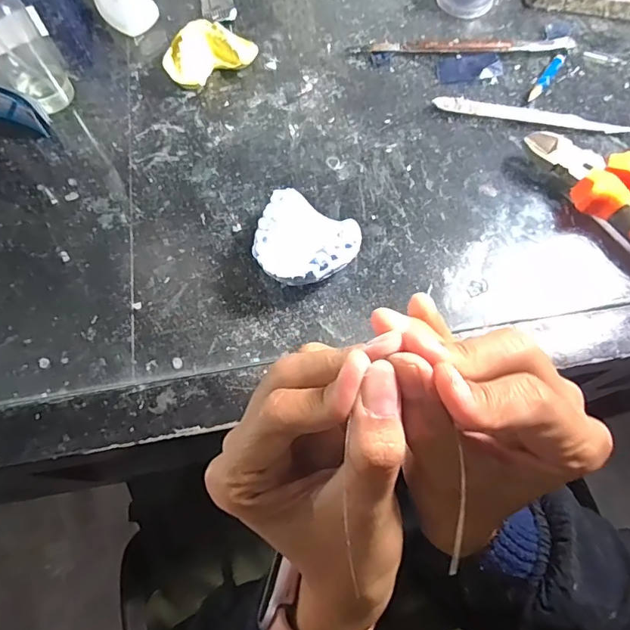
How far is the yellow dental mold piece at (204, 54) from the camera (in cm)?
34.6
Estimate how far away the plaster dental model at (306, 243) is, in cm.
28.7
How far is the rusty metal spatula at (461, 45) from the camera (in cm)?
36.6
